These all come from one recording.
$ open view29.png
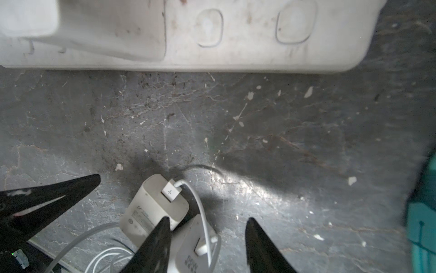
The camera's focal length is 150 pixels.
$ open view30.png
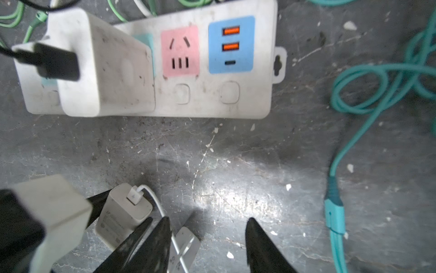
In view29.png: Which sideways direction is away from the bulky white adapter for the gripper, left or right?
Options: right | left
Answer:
right
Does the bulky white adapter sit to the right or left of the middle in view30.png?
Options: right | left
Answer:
left
